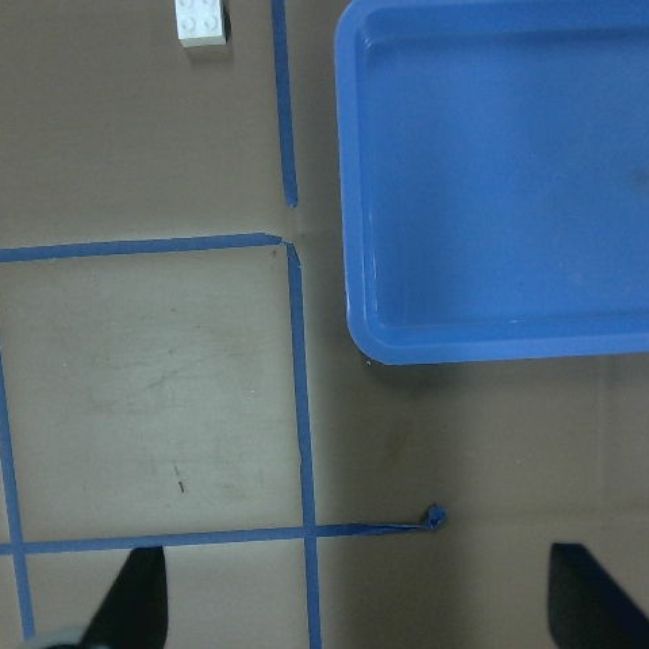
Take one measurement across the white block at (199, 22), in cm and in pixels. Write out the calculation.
True span ≈ 3.3 cm
Endpoints: (178, 24), (223, 20)
Apparent span = sqrt((223 - 178)^2 + (24 - 20)^2) = 45 px
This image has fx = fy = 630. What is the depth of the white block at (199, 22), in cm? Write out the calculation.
Distance from the camera = focal length * true span / apparent span = 630 * 3.3 / 45 = 46.2 cm
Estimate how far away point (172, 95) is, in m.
0.471
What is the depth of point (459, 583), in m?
0.518
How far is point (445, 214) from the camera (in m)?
0.479
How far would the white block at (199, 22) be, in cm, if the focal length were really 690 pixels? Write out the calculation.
Distance from the camera = focal length * true span / apparent span = 690 * 3.3 / 45 = 50.6 cm
